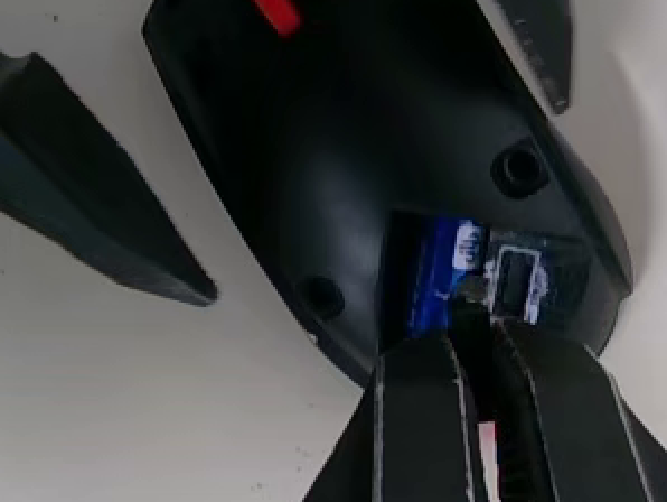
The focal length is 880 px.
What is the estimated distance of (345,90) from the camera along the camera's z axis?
0.151 meters

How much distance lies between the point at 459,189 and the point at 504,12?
2.9cm

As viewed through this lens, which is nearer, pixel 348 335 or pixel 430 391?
pixel 430 391

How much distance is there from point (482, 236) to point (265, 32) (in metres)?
0.052

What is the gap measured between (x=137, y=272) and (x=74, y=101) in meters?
0.031

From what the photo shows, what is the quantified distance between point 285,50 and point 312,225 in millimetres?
31

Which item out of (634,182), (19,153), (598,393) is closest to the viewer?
(598,393)

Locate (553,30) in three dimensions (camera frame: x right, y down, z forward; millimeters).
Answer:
(35, -35, 139)

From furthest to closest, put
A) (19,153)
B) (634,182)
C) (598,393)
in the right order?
(634,182)
(19,153)
(598,393)

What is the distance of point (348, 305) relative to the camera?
0.155 m

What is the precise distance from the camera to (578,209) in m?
0.145

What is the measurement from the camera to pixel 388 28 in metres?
0.150

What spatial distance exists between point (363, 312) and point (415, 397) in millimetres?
79

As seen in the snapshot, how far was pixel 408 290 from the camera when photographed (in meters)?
0.153

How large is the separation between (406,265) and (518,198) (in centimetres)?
2.2

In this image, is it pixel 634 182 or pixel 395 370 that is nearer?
pixel 395 370

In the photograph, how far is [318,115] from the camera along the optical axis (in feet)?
0.501

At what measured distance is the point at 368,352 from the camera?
156 millimetres

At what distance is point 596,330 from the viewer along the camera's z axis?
0.508 ft

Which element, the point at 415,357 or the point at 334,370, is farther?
the point at 334,370

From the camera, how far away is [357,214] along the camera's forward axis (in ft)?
0.496

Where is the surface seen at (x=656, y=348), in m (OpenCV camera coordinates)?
(0.063, 0.019, 0.166)

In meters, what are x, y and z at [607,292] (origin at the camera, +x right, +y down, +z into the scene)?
(0.048, 0.007, 0.152)
